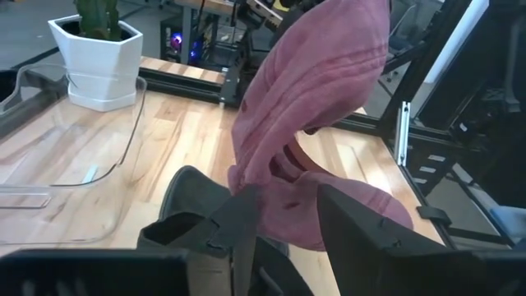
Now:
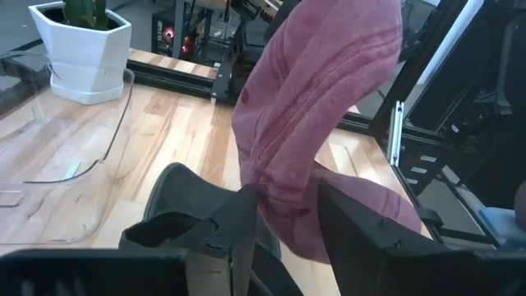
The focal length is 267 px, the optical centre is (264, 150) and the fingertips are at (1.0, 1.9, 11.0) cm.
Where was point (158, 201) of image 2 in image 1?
[171, 203]
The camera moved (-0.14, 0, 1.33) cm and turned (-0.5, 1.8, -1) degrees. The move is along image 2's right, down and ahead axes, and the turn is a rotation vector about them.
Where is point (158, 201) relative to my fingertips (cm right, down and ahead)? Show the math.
In image 1: (171, 203)
Lens distortion: small
Without the rotation = (171, 203) rotated by (0.5, -1.8, 1) degrees = (161, 199)
Parallax in x = 161 - 158 = 3 px, too small to triangulate
Depth: about 28.8 cm
Right of the camera: about -11.6 cm
Down from the camera: about 5.5 cm
From the fingertips = (right, down, depth) - fingertips = (-11.6, 5.5, 28.8) - (1.0, 1.9, 11.0) = (-12.6, 3.6, 17.8) cm
Between the fingers? no
